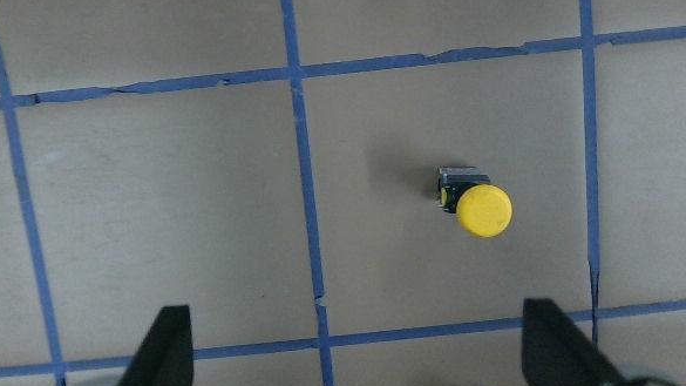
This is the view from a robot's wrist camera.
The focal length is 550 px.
What's the approach-axis offset to the yellow cap at column 483, row 207 from the fingertips? Answer in a sentence.
The gripper's remaining advance to be level with the yellow cap at column 483, row 207 is 22.0 cm.

so is the yellow cap at column 483, row 207 left of the tool tip or what
Answer yes or no.
No

